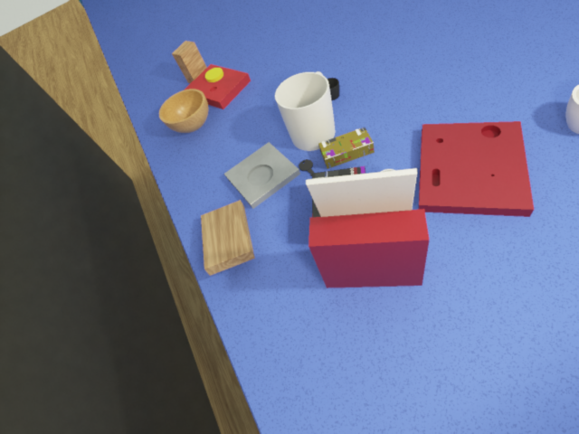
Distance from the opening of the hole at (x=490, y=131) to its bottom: 10 millimetres
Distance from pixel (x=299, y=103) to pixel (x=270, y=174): 138 millimetres
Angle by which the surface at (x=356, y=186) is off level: 80°
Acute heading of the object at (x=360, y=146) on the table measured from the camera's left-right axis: 13°
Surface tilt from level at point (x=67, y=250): 90°
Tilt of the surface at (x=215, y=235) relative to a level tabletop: 10°
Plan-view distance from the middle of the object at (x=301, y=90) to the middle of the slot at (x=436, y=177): 225 millimetres
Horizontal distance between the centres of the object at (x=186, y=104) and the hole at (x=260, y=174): 241 millimetres
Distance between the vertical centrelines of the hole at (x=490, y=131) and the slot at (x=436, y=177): 112 millimetres
